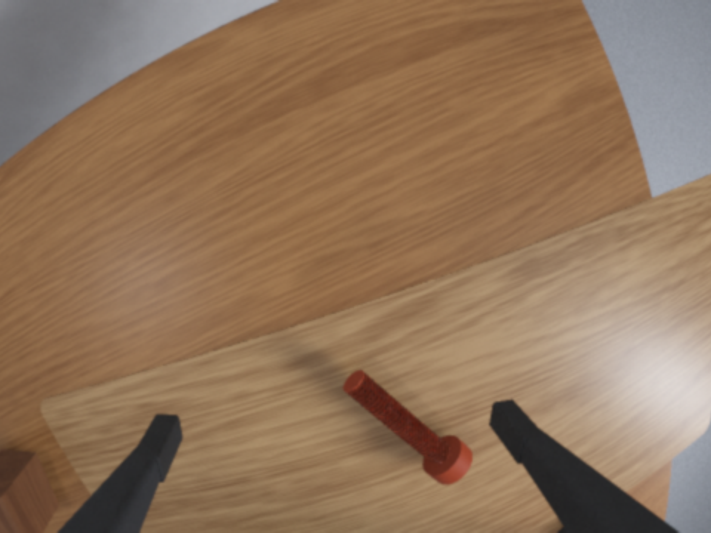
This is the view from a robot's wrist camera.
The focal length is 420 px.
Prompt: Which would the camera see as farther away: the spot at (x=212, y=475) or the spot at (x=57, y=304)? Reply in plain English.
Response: The spot at (x=212, y=475) is further.

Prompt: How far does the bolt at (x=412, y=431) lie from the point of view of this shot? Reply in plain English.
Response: 23.1 cm or so.

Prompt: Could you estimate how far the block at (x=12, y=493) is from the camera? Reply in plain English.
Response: Somewhere near 17.6 cm.

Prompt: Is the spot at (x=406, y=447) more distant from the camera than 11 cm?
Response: Yes.

